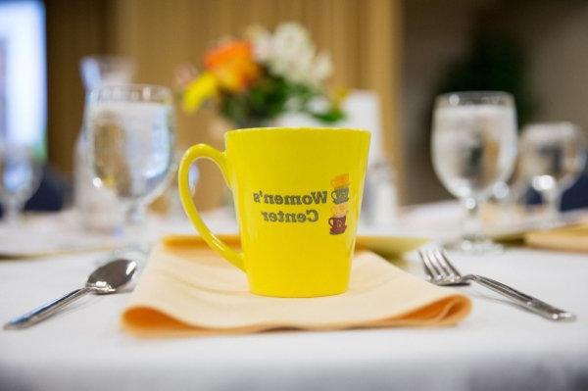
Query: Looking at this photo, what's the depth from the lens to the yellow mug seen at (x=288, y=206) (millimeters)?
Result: Around 617mm.
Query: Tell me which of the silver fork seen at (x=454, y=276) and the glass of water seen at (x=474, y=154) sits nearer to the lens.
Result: It looks like the silver fork is nearer.
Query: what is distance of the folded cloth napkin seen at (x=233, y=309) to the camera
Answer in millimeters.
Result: Roughly 571mm.
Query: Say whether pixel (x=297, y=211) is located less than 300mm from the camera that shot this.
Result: No
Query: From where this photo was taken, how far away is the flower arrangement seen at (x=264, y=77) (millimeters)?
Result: It's roughly 1499mm from the lens.
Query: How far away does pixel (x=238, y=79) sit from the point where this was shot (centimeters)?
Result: The depth is 147cm.
